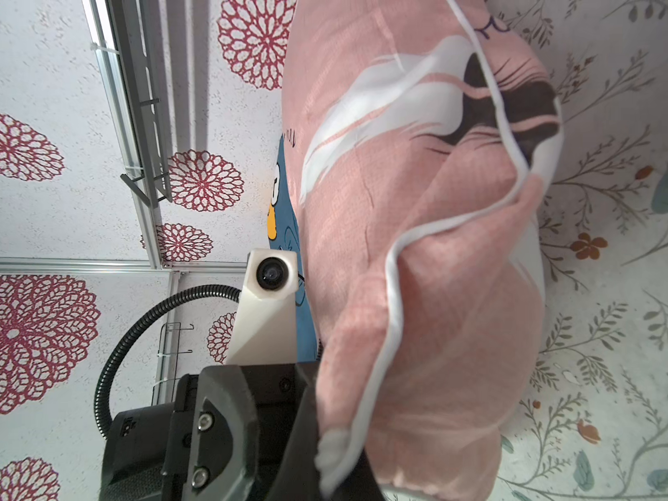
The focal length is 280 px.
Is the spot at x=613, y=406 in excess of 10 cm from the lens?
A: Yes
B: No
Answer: A
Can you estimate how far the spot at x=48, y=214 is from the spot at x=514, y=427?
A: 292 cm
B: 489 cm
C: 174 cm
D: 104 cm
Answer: D
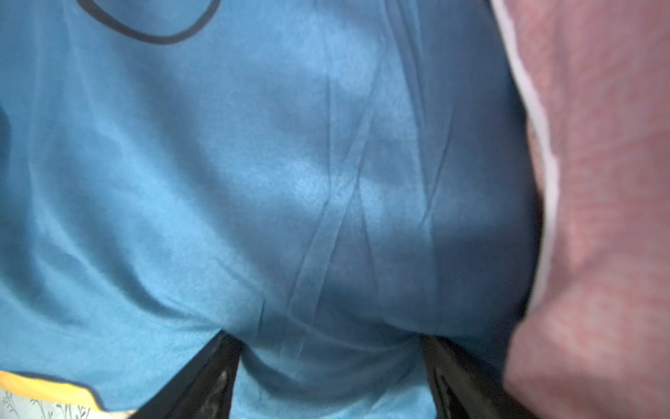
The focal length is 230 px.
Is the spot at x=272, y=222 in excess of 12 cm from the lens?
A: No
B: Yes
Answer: A
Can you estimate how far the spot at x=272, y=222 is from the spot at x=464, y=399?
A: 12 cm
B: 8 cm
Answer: B
